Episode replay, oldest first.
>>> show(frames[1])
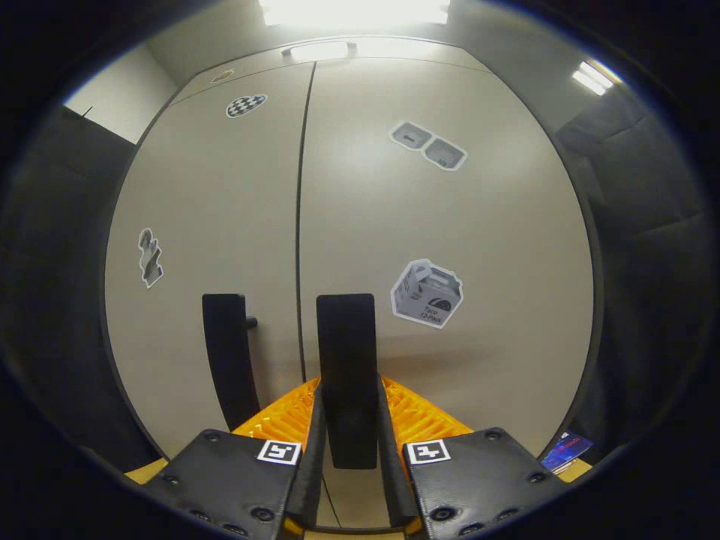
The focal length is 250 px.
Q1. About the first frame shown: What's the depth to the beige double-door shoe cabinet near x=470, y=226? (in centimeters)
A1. 15.7 cm

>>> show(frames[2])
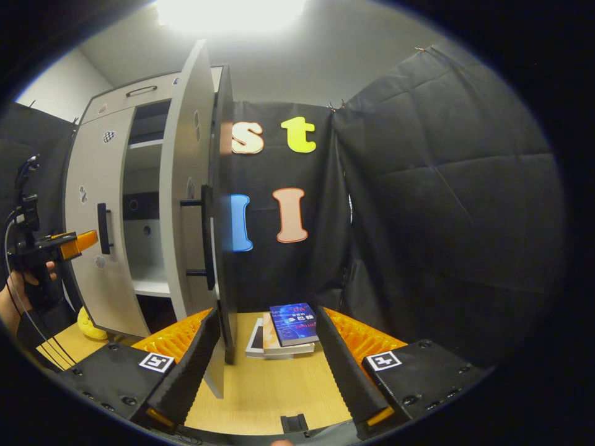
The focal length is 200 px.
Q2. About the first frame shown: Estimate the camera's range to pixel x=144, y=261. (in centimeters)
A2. 16.4 cm

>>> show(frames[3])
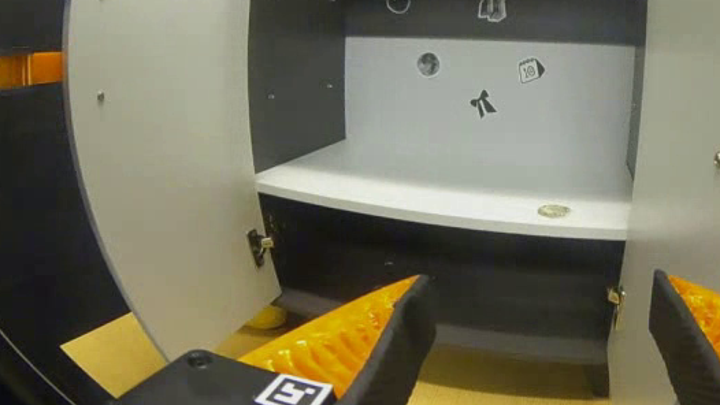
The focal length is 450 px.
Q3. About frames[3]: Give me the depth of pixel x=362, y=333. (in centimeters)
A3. 12.8 cm

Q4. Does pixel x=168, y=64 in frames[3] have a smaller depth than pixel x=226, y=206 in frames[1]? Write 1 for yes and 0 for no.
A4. 0

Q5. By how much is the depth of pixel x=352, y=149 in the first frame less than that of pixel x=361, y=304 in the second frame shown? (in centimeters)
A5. 77.5 cm

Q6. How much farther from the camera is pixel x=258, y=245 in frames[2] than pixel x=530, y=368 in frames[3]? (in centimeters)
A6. 40.9 cm

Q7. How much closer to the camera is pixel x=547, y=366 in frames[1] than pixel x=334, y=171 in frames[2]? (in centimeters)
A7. 95.2 cm

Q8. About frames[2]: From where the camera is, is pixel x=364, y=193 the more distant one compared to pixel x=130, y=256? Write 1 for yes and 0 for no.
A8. 1

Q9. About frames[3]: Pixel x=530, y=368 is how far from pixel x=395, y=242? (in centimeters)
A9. 33.0 cm

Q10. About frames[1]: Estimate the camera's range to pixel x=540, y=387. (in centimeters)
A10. 13.9 cm

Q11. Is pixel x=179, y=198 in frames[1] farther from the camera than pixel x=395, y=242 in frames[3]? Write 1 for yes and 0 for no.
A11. 0

